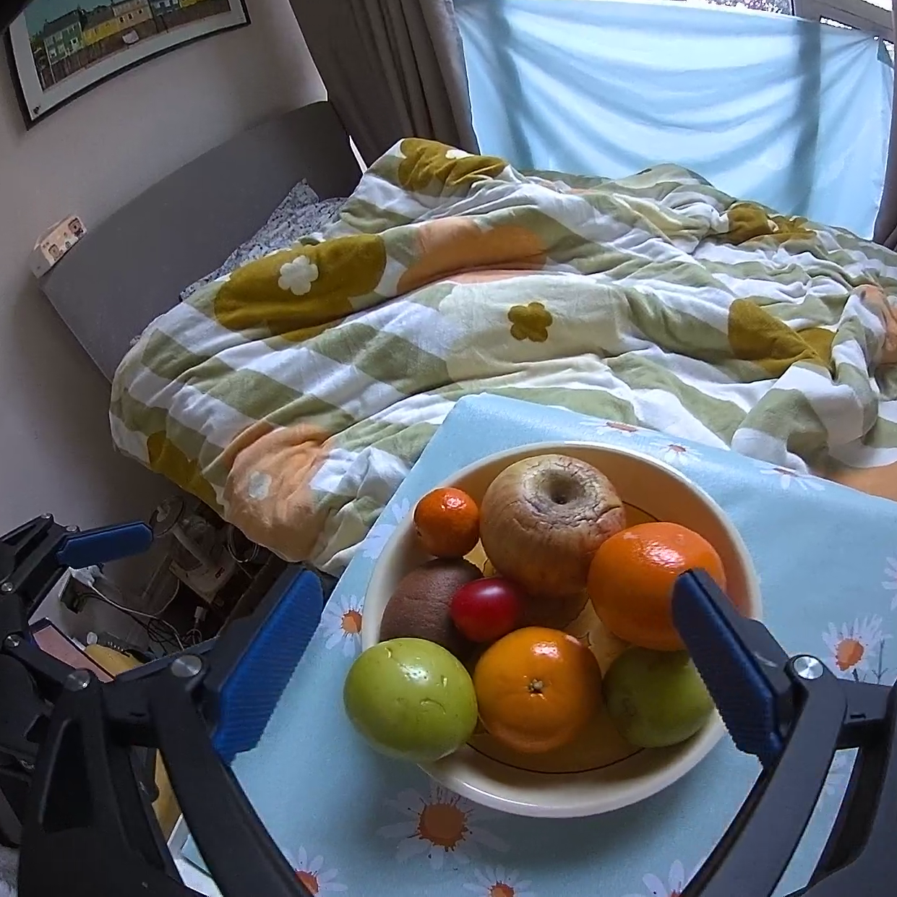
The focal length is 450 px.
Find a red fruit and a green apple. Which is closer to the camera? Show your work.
Red fruit: at (489, 605), depth ≈ 19.2 cm
Green apple: at (409, 696), depth ≈ 14.3 cm
Comparison: 14.3 < 19.2
Answer: green apple
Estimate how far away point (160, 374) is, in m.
0.661
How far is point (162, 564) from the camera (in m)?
1.012
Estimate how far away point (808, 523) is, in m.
0.232
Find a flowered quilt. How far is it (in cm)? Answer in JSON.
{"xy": [288, 396], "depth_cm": 65.4}
